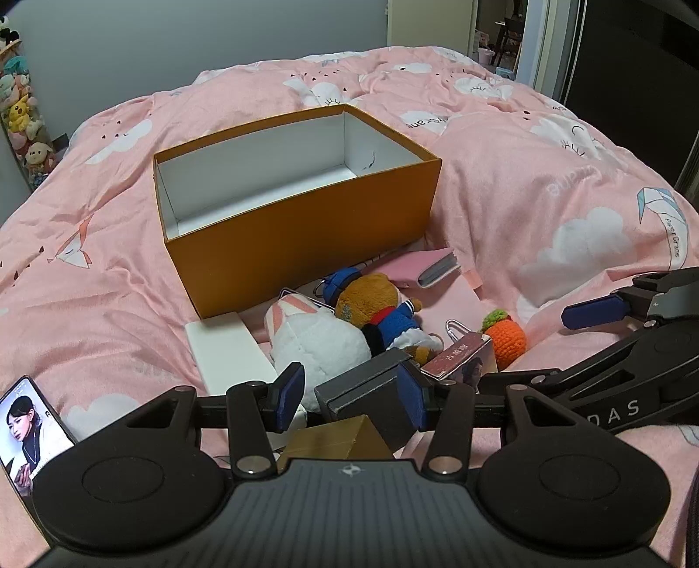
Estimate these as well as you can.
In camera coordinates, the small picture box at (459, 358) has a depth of 0.22 m.
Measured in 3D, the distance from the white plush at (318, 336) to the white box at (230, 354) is 0.08 m.
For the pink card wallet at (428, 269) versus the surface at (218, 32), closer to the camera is the pink card wallet at (428, 269).
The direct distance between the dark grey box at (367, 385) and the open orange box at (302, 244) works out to 0.15 m.
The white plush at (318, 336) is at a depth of 0.25 m.
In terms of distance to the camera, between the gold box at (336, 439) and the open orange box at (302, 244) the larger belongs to the open orange box.
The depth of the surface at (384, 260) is 0.36 m.
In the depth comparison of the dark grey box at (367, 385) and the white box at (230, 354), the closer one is the dark grey box.
